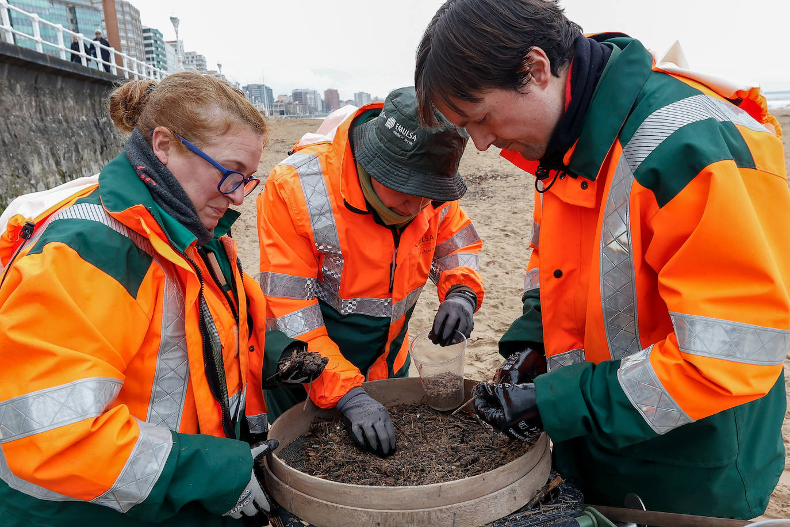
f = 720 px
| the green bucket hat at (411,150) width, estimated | 0.3 meters. |
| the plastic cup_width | 0.1 meters. |
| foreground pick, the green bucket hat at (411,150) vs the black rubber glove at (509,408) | The black rubber glove. |
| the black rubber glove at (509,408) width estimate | 0.1 meters. |
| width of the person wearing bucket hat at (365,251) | 0.5 meters. |
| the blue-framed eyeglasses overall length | 0.2 meters. |
